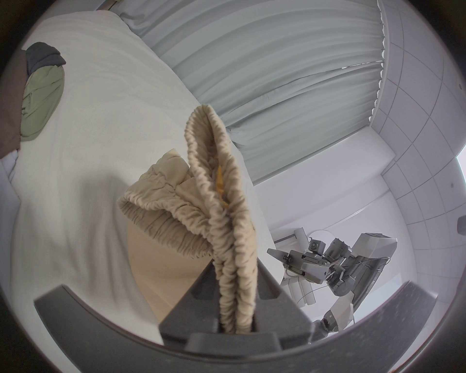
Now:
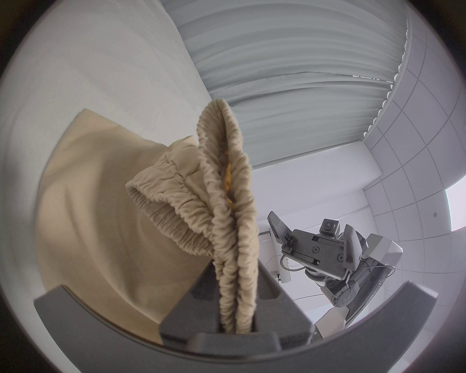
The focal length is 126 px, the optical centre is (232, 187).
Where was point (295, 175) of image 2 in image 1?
[310, 175]
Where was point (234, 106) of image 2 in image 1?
[240, 126]
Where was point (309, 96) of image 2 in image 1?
[305, 100]
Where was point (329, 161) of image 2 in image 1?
[341, 154]
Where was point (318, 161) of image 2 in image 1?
[330, 157]
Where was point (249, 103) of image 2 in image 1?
[252, 121]
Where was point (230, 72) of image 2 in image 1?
[230, 98]
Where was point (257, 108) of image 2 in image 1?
[260, 123]
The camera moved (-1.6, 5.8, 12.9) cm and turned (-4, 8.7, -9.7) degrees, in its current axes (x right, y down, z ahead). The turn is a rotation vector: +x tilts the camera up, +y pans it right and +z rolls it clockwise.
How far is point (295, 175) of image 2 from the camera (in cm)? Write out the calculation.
Same point in image 1: (310, 175)
Lens distortion: too large to triangulate
Estimated depth ≈ 194.1 cm
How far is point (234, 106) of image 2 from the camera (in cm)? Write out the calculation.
Same point in image 1: (240, 126)
Lens distortion: too large to triangulate
Estimated depth ≈ 110.3 cm
